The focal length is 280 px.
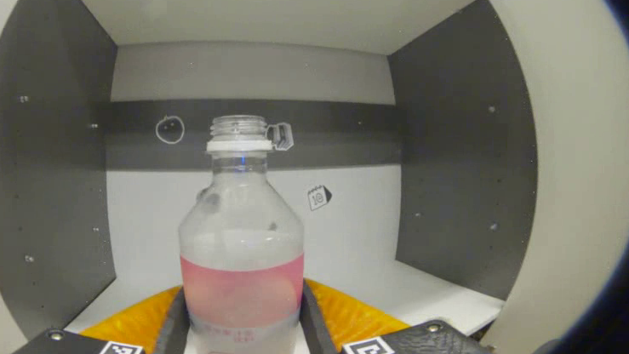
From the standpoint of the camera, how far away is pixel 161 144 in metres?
0.353

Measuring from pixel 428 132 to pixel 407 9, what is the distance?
21.9 cm

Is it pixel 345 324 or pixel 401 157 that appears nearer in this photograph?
pixel 345 324

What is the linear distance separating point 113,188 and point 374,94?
0.483 metres

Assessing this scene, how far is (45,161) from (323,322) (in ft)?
0.887

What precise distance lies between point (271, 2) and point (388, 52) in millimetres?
274

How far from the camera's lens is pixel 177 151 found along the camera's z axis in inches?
14.31

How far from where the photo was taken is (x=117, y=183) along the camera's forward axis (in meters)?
0.328

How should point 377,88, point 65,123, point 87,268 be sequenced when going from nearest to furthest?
point 65,123 → point 87,268 → point 377,88

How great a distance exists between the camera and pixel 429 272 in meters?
0.419

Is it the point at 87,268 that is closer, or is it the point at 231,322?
the point at 231,322

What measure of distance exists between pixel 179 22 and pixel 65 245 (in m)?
0.373

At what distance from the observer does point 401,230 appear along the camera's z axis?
1.647 ft

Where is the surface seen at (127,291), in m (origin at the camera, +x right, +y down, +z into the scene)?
(-0.262, 0.212, 0.307)

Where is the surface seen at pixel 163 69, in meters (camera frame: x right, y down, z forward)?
(-0.229, -0.193, 0.346)

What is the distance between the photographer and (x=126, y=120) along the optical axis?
0.328 m

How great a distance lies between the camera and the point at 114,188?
32.6 centimetres

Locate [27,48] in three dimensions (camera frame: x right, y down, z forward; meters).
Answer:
(-0.224, -0.116, 0.100)

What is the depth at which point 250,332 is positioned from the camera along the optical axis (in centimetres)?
9.6

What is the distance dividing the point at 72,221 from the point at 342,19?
0.478 m

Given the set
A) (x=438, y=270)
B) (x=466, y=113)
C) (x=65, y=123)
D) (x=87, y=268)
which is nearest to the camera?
(x=65, y=123)

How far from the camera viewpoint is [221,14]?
0.298m

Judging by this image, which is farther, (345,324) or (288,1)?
(288,1)
